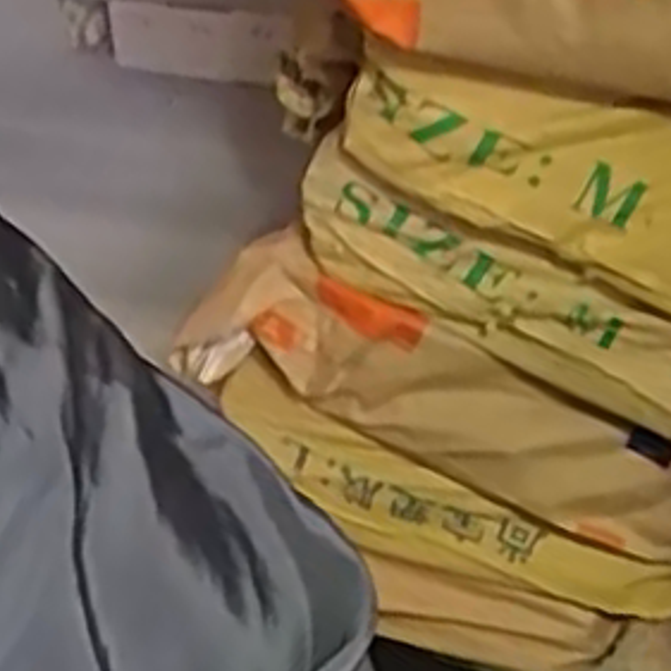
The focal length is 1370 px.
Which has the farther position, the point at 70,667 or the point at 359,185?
the point at 359,185

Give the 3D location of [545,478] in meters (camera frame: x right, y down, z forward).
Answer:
(0.196, 0.133, 1.265)

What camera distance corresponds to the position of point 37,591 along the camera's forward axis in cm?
23.5

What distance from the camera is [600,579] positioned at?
4.326ft

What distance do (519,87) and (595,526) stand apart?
1.449 feet

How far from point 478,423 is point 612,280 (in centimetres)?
24.1

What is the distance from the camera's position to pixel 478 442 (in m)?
1.271

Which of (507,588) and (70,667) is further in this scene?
(507,588)

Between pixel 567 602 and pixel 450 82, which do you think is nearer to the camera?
pixel 450 82

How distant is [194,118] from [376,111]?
787 millimetres

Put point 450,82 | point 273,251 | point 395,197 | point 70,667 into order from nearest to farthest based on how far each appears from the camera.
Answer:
1. point 70,667
2. point 450,82
3. point 395,197
4. point 273,251

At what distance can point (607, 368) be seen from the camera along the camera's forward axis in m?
1.136

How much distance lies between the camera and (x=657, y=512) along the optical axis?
1.239 metres

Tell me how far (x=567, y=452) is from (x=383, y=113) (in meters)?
0.362

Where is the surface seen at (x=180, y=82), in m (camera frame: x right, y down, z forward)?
(-0.211, -0.346, 1.882)

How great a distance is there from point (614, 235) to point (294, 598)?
81.0 centimetres

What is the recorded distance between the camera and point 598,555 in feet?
4.270

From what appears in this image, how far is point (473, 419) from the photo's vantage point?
1.267 m

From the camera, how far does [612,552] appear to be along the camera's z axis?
1.292 meters

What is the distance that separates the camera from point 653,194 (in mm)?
1040

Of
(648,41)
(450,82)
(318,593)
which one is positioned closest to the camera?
(318,593)

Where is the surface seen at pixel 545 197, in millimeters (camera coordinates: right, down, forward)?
(165, -109, 1068)

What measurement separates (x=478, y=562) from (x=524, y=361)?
0.899 feet
